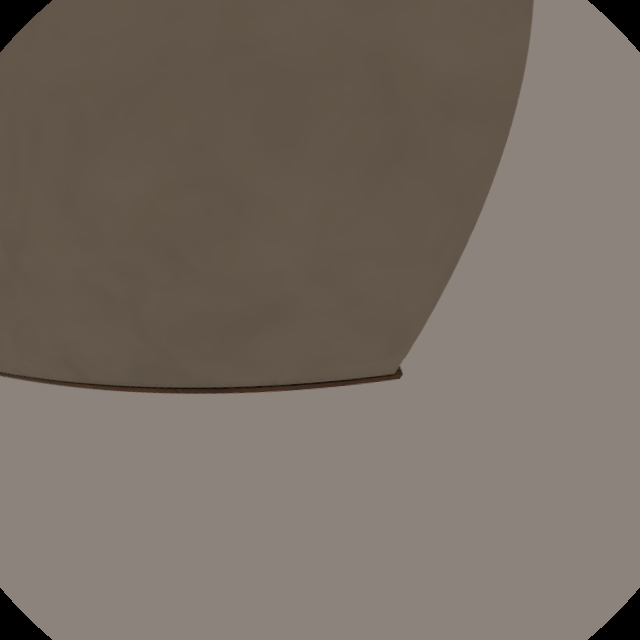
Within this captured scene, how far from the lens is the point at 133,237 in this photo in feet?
1.698

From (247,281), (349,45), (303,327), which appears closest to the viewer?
(349,45)

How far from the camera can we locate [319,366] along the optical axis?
3.644ft

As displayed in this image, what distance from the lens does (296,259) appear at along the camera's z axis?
2.218 feet

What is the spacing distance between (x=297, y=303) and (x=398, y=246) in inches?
14.18

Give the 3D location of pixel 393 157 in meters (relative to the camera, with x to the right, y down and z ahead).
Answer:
(0.173, -0.381, 0.488)

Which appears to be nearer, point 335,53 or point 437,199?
point 335,53

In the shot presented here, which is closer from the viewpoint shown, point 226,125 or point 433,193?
point 226,125

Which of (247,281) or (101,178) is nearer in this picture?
(101,178)

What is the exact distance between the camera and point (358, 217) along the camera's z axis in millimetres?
604

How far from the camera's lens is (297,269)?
2.303 feet

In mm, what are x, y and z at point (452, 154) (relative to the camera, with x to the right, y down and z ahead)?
(337, -421, 480)

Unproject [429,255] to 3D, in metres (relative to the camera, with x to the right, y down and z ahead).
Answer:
(0.346, -0.204, 0.727)

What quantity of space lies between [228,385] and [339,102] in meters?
1.177

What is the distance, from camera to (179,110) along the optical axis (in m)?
0.330

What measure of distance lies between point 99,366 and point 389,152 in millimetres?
1453

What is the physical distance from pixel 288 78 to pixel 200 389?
1.252 meters

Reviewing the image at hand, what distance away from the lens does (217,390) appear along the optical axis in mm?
1139

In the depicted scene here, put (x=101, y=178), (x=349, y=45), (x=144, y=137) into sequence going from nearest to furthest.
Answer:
1. (x=349, y=45)
2. (x=144, y=137)
3. (x=101, y=178)

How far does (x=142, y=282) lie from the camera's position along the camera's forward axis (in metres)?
0.627

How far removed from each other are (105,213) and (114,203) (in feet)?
0.147

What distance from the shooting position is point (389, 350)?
110.4 centimetres

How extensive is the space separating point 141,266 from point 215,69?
1.800 ft
